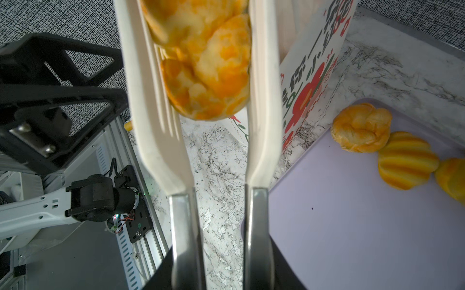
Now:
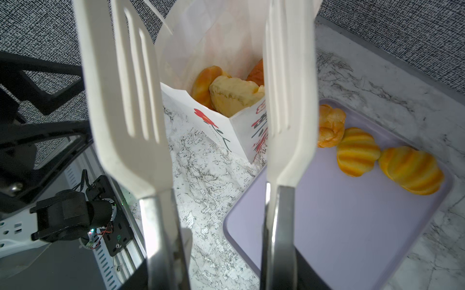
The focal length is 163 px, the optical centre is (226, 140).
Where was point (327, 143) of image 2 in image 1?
[367, 147]
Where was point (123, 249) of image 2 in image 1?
[142, 238]
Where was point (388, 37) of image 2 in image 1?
[452, 26]
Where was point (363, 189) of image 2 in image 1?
[413, 205]
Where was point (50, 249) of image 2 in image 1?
[81, 228]
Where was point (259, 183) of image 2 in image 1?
[282, 186]
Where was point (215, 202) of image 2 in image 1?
[234, 201]
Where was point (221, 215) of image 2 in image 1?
[239, 216]
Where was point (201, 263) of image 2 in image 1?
[215, 263]
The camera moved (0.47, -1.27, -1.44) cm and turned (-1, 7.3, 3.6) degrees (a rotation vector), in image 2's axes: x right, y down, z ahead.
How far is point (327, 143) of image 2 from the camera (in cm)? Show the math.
Same point in image 1: (367, 147)
Lens distortion: small
Without the rotation = (367, 147) rotated by (1, -7.3, -3.6) degrees = (334, 136)
Disparity in x = 334 - 327 = 7 px, too small to triangulate
Estimated depth ≈ 32.7 cm
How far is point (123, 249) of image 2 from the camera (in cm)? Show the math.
Same point in image 1: (142, 238)
Lens distortion: small, but non-square pixels can throw off triangulation
Estimated depth ≈ 41.9 cm
